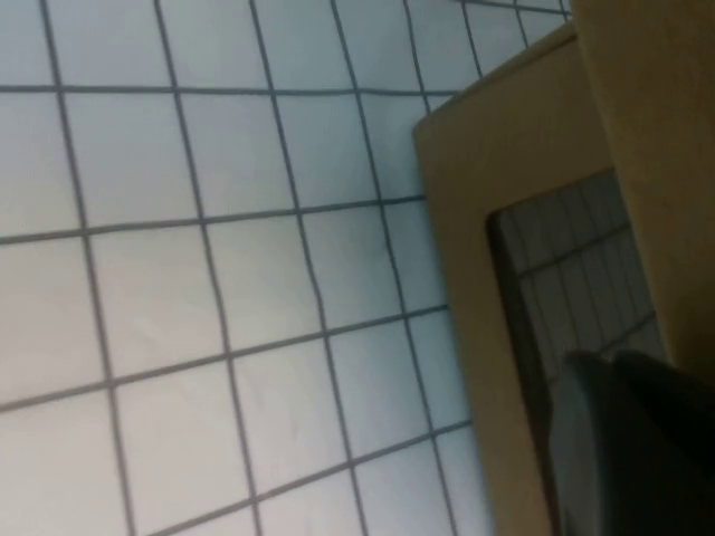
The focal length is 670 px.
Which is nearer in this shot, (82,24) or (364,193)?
(82,24)

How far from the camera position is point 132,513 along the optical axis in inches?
8.49

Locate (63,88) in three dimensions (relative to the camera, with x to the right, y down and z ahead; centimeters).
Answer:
(-9.9, -6.5, 23.6)

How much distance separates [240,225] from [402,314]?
0.083 meters

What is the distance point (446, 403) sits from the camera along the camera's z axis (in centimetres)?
29.7

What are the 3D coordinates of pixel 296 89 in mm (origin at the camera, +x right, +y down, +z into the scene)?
(-23, -81, 294)

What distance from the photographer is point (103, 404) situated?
21.9cm

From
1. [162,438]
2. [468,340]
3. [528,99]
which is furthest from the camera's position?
[468,340]

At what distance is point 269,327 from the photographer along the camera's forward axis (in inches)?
10.17

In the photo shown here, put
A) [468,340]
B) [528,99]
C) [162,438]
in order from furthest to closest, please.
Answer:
[468,340]
[528,99]
[162,438]

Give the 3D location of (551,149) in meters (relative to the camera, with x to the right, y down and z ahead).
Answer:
(0.076, -0.047, 0.253)

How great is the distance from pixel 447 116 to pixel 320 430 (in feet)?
0.473

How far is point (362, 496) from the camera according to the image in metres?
0.263

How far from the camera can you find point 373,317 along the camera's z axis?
28.7cm

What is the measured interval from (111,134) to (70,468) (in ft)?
0.376

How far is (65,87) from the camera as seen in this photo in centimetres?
23.7

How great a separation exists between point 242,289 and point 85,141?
0.249 feet

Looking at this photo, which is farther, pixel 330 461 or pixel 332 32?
pixel 332 32

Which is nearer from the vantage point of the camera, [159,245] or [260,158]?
[159,245]

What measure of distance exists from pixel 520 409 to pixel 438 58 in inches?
7.26

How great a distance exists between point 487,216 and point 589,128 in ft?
0.185

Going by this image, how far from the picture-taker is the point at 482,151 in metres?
0.279

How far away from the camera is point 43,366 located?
0.212 m
